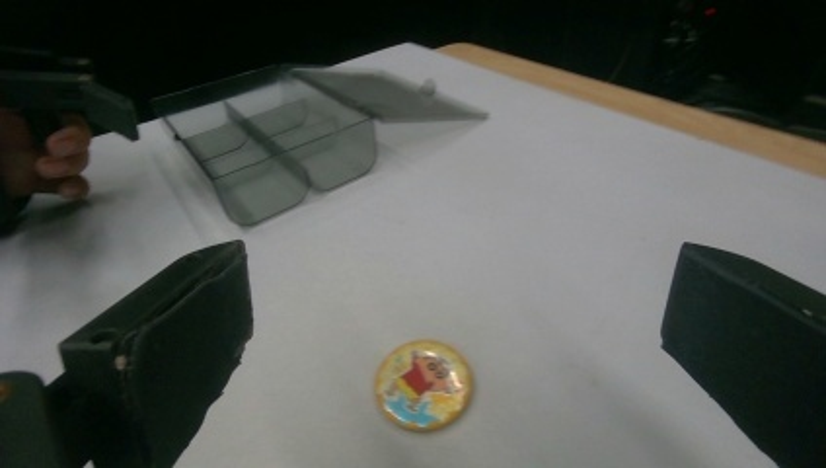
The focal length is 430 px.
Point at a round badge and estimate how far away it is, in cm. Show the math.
Pixel: (423, 377)
Edge pixels: (376, 386), (470, 386)
Size in pixels = 470 - 376 = 94 px
Real size ≈ 4.3 cm
Depth = focal length * real size / size in pixels = 430 * 4.3 / 94 = 19.7 cm
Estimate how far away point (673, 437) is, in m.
0.170
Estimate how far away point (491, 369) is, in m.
0.200
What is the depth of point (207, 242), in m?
0.287
